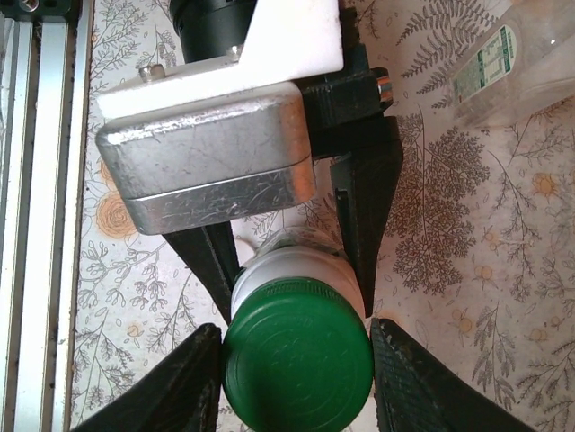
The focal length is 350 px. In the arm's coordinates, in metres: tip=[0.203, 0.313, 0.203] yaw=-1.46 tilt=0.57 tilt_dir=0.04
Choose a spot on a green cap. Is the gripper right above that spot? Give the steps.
Green cap: pixel (298, 360)
Going straight down, the gripper lands at: (296, 336)
Offset right in the picture ≈ 0.001 m
Offset up in the picture ≈ -0.004 m
Picture right, in the arm's axes = (cos(yaw), sin(yaw)) = (cos(-1.46), sin(-1.46)) = (0.111, -0.994)
Picture up, in the arm's axes = (-sin(yaw), cos(yaw)) = (0.994, 0.111)
Move = offset right × picture right + offset up × picture up = 0.001 × (0.111, -0.994) + (-0.004) × (0.994, 0.111) = (-0.004, -0.001) m
Goal = tip + move = (0.203, 0.313) + (-0.004, -0.001) = (0.199, 0.312) m
Length of the move = √((-0.004)² + (-0.001)²) = 0.004 m
Lined up (within 0.02 m)? 0.004 < 0.02, so yes
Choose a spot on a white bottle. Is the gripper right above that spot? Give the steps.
White bottle: pixel (517, 71)
Going straight down, the gripper lands at: (296, 336)
Offset right in the picture ≈ 0.147 m
Offset up in the picture ≈ 0.133 m
Picture right, in the arm's axes = (cos(yaw), sin(yaw)) = (cos(-1.46), sin(-1.46)) = (0.111, -0.994)
Picture up, in the arm's axes = (-sin(yaw), cos(yaw)) = (0.994, 0.111)
Move = offset right × picture right + offset up × picture up = 0.147 × (0.111, -0.994) + 0.133 × (0.994, 0.111) = (0.149, -0.131) m
Goal = tip + move = (0.203, 0.313) + (0.149, -0.131) = (0.352, 0.182) m
Length of the move = √(0.149² + (-0.131)²) = 0.198 m
Lined up (within 0.02 m)? 0.198 ≥ 0.02, so no
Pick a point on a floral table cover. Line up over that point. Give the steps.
Floral table cover: pixel (476, 276)
Going straight down, the gripper lands at: (296, 336)
Offset right in the picture ≈ 0.162 m
Offset up in the picture ≈ 0.000 m
Picture right, in the arm's axes = (cos(yaw), sin(yaw)) = (cos(-1.46), sin(-1.46)) = (0.111, -0.994)
Picture up, in the arm's axes = (-sin(yaw), cos(yaw)) = (0.994, 0.111)
Move = offset right × picture right + offset up × picture up = 0.162 × (0.111, -0.994) + 0.000 × (0.994, 0.111) = (0.018, -0.161) m
Goal = tip + move = (0.203, 0.313) + (0.018, -0.161) = (0.221, 0.152) m
Length of the move = √(0.018² + (-0.161)²) = 0.162 m
Lined up to begin with (within 0.02 m)? 0.162 ≥ 0.02, so no
